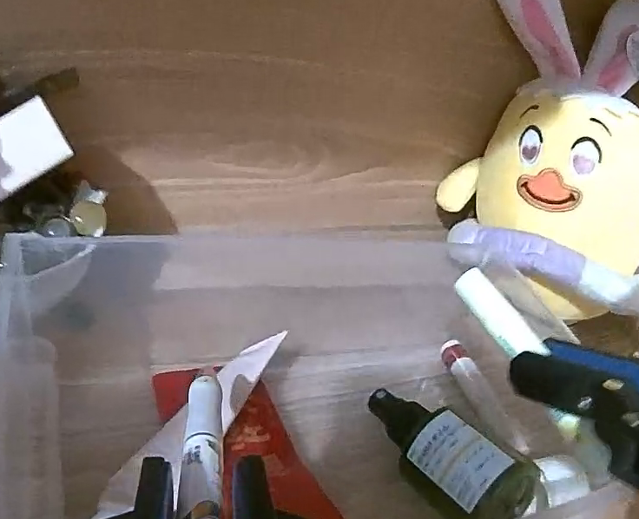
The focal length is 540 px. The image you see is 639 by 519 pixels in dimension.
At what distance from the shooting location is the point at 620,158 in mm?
326

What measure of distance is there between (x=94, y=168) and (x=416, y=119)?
241 mm

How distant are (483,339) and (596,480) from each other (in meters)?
0.119

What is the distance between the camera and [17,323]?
0.578 ft

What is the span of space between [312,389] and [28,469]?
156mm

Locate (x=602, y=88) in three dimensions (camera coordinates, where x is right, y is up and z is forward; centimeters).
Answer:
(22.2, 13.5, 35.5)

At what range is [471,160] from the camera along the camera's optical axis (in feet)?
1.490

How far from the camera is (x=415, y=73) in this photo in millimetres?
381

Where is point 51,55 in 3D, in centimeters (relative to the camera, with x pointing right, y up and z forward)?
(-14.4, 12.2, 26.1)

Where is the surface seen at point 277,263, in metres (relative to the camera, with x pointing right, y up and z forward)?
(-0.020, -0.002, 0.253)

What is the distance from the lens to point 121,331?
0.242 meters

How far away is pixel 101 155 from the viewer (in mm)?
309

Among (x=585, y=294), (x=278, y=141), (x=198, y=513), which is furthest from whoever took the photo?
(x=278, y=141)

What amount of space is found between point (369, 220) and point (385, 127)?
0.266ft

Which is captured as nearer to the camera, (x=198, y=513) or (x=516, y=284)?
(x=198, y=513)

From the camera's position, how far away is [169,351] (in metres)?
0.259

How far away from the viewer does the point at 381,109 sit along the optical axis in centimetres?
38.7

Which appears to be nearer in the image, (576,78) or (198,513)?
(198,513)

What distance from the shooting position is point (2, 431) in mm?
124

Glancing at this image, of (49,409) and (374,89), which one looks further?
(374,89)

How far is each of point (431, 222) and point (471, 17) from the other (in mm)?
183

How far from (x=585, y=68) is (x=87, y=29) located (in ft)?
1.173

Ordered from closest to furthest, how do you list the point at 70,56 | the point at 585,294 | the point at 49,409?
the point at 49,409 < the point at 70,56 < the point at 585,294
